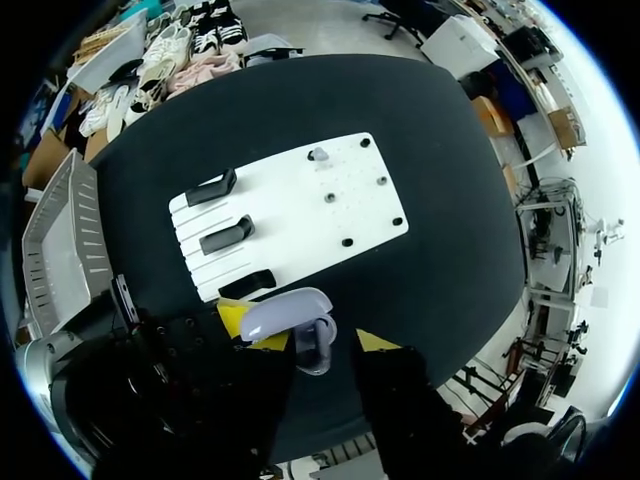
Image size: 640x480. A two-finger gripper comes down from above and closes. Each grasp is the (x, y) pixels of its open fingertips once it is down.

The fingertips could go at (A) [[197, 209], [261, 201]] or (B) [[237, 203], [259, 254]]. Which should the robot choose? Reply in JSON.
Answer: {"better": "B", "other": "misses"}

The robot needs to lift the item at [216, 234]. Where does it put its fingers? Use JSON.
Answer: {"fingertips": [[223, 220], [237, 253]]}

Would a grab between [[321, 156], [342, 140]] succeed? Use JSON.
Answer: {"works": false, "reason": "finger_hits_object"}

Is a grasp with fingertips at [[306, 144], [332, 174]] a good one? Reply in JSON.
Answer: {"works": true}

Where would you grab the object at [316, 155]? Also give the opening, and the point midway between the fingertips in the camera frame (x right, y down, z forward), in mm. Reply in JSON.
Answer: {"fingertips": [[306, 149], [327, 172]], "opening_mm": 41, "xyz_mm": [-10, -114, 249]}

